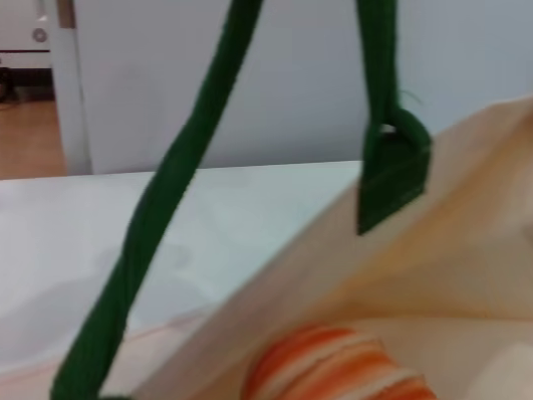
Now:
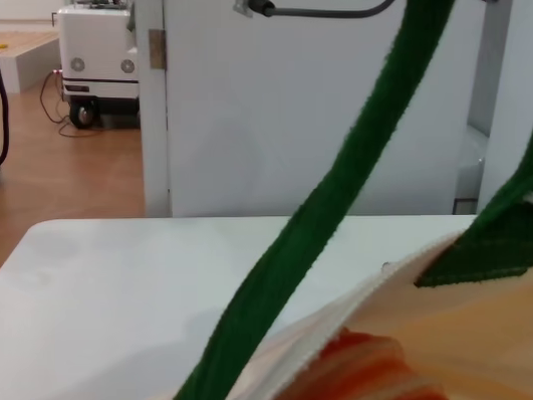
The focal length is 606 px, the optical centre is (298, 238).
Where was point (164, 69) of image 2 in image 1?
[73, 28]
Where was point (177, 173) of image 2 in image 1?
[94, 130]
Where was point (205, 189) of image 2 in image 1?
[123, 145]
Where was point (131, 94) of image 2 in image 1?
[45, 64]
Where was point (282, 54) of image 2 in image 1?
[189, 11]
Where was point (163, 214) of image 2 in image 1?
[83, 171]
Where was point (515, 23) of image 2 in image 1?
out of view
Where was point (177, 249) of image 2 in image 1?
[98, 201]
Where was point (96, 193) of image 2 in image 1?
[16, 168]
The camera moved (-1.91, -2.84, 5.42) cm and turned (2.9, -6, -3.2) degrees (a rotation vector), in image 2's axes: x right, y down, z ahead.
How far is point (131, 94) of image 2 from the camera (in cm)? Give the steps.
Match in image 1: (45, 64)
Lens distortion: small
Corrected for the turn = (45, 64) rotated by (-2.9, 6, 3.2) degrees = (128, 91)
Disparity in x = 128 − 131 = -3 px, too small to triangulate
Depth ≈ 400.2 cm
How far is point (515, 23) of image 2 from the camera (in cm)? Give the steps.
Match in image 1: out of view, so can't triangulate
Depth ≈ 72.3 cm
